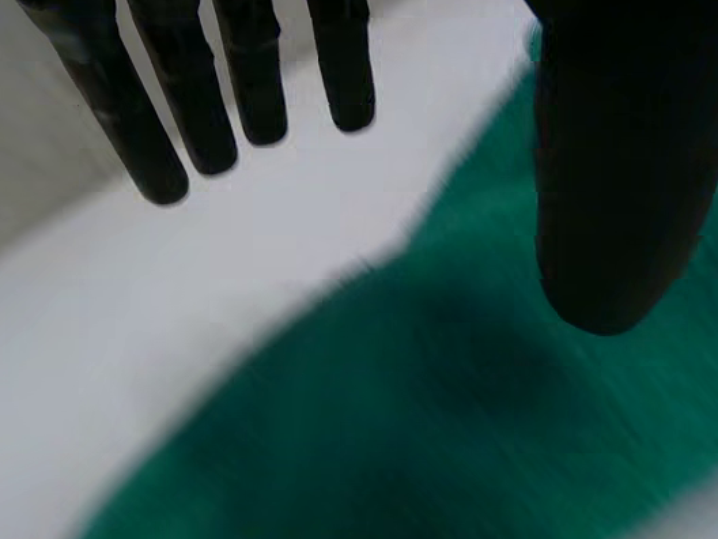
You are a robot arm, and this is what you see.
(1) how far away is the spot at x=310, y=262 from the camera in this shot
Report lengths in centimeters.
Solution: 33.3cm
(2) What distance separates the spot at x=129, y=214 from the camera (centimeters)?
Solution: 49.5cm
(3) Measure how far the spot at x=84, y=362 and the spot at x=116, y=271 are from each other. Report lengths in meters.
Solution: 0.104m
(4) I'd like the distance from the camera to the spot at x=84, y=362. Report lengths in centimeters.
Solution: 31.3cm
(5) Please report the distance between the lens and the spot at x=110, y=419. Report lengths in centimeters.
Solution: 26.3cm
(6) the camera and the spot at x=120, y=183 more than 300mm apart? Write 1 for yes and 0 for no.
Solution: 1
